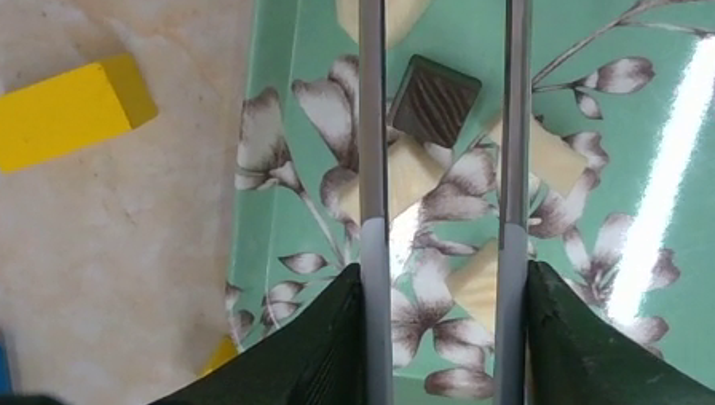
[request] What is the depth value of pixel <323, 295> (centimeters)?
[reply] 12.7 cm
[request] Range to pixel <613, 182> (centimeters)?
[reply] 25.0 cm
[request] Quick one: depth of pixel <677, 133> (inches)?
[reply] 9.5 in
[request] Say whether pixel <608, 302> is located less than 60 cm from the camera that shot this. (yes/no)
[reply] yes
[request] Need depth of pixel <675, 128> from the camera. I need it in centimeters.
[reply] 24.1 cm
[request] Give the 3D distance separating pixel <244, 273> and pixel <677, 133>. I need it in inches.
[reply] 6.7 in
